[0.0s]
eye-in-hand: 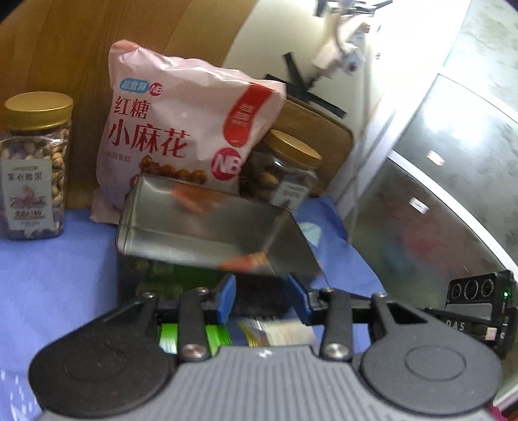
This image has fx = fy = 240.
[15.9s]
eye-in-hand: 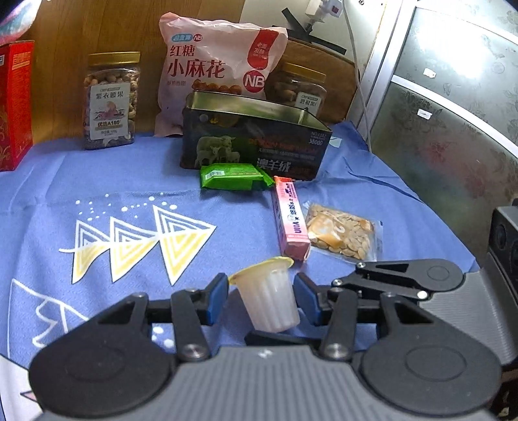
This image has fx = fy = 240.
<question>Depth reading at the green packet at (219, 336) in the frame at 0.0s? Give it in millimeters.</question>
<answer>Approximately 200 mm.</answer>
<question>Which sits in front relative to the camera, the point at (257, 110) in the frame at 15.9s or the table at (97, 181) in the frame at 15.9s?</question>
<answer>The table at (97, 181) in the frame at 15.9s.</answer>
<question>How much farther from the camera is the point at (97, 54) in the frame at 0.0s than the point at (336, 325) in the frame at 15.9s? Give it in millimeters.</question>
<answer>107 mm.</answer>
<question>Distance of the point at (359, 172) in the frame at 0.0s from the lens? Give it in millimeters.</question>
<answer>Approximately 574 mm.</answer>
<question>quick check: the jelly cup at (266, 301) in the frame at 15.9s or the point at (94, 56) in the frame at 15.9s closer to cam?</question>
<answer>The jelly cup at (266, 301) in the frame at 15.9s.</answer>
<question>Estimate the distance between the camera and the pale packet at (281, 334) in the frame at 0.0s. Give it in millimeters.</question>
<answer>Approximately 199 mm.</answer>
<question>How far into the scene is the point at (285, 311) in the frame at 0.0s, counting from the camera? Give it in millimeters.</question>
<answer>Approximately 274 mm.</answer>
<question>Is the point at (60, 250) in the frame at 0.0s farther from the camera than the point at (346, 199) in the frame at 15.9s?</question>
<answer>No.</answer>
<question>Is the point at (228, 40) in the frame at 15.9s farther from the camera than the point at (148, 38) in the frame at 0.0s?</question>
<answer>Yes.</answer>
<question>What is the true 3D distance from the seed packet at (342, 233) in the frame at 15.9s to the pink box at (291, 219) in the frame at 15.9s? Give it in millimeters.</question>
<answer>Approximately 68 mm.</answer>
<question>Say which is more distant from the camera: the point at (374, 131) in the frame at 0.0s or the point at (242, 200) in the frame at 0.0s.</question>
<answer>The point at (374, 131) in the frame at 0.0s.</answer>
